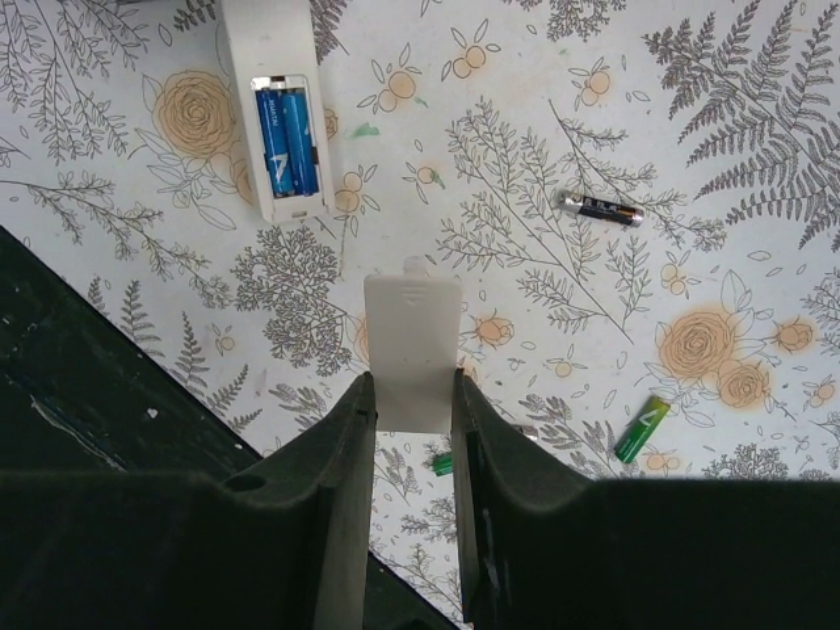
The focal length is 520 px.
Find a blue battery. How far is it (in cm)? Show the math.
Position in the image: (269, 105)
Endpoints: (267, 91), (283, 196)
Size in the image = √((283 - 267)² + (196 - 91)²) = 106 px
True size ≈ 4.5 cm
Depth = focal length × true size / size in the image = 520 × 4.5 / 106 = 22.1 cm
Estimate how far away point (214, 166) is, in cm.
25.2
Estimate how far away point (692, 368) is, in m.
0.296
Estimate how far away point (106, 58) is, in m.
0.236
